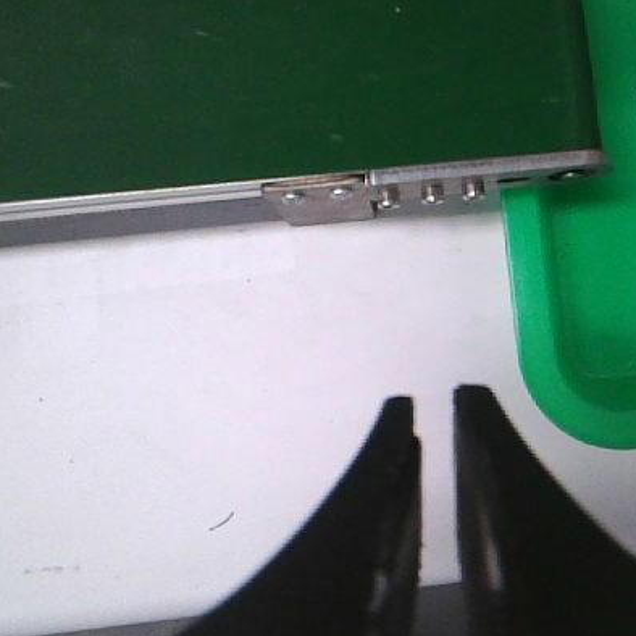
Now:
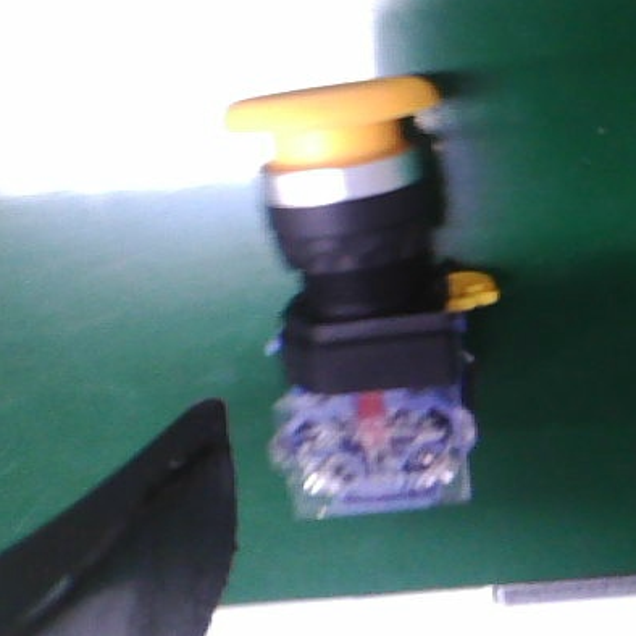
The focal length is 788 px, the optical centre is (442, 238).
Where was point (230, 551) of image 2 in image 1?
on the gripper
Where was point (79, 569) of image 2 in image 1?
on the gripper
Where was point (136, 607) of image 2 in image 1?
on the gripper
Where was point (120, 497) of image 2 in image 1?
on the gripper
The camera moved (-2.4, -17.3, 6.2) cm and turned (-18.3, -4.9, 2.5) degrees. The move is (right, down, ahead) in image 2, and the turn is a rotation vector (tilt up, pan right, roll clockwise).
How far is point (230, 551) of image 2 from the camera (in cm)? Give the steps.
In image 1: it moves with the camera, so can't triangulate
Depth by eye ≈ 11.0 cm
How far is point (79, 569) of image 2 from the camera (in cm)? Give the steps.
In image 1: it moves with the camera, so can't triangulate
Depth by eye ≈ 7.3 cm
